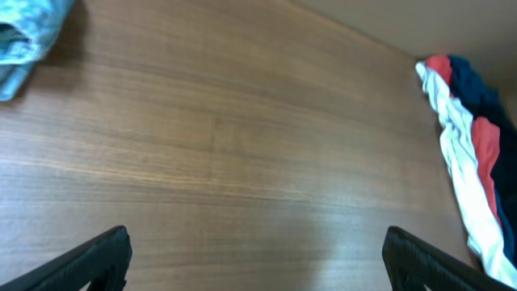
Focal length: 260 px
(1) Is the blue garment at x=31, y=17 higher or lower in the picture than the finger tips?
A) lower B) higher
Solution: B
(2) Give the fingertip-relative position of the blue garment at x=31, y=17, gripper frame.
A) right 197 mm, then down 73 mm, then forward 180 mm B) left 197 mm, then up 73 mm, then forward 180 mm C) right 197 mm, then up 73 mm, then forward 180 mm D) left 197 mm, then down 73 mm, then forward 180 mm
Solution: B
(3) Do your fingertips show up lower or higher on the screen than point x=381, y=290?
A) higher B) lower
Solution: A
